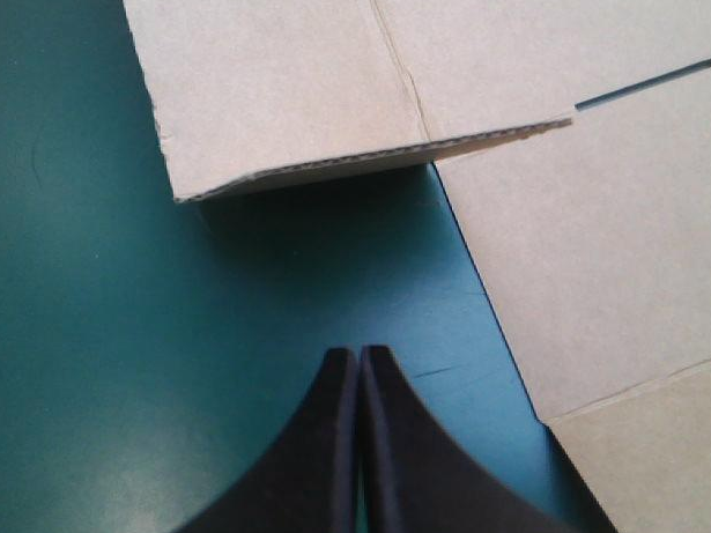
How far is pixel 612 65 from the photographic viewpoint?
0.695 ft

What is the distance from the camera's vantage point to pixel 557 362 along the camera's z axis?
18.9cm

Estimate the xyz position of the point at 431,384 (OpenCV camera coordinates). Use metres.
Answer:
(0.024, 0.037, 0.183)

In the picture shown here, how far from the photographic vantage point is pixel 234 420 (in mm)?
180

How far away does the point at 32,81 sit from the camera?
205mm

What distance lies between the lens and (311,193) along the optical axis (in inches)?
7.81

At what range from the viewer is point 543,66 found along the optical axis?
21.2 cm

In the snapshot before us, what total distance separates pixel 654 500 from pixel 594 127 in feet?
0.410

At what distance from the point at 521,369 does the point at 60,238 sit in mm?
158

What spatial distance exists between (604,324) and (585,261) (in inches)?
0.85

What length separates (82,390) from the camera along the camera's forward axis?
18.2cm

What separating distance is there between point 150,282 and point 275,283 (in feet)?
0.134

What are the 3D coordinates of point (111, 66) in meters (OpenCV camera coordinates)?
(-0.089, -0.073, 0.206)

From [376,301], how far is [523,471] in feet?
0.223

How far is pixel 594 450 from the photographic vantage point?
7.24 inches

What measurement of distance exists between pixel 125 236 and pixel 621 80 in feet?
0.609

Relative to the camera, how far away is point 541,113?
20.7cm

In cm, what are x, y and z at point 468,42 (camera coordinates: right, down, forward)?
(4.3, -8.5, 21.4)
